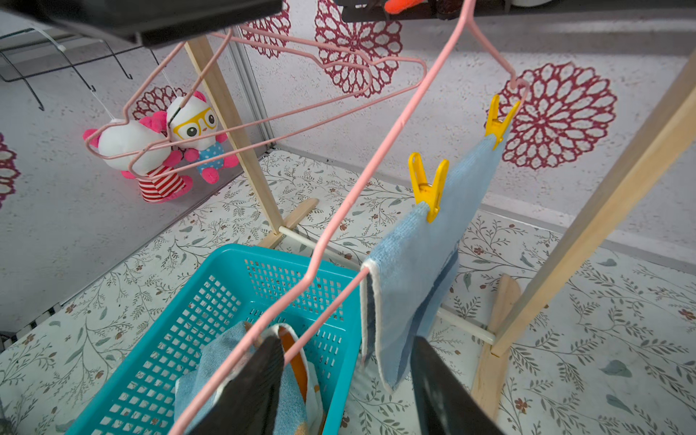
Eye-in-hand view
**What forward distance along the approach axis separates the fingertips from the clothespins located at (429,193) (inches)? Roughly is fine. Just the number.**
5

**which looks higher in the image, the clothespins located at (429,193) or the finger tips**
The clothespins located at (429,193).

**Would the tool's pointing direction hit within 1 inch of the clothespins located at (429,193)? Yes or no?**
No.

